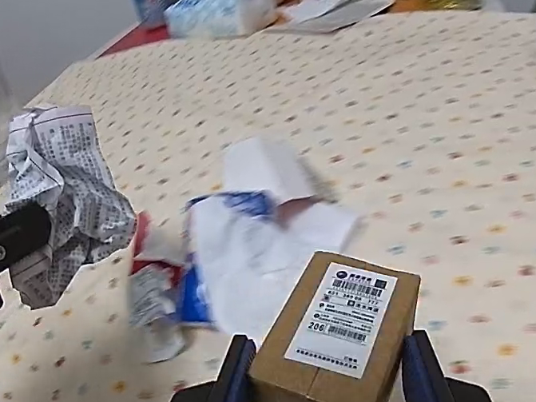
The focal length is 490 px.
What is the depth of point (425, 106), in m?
0.413
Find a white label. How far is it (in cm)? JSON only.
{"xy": [336, 332], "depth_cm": 11.7}
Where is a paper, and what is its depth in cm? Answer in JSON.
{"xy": [57, 166], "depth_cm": 18.9}
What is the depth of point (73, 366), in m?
0.255
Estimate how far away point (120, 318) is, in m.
0.280
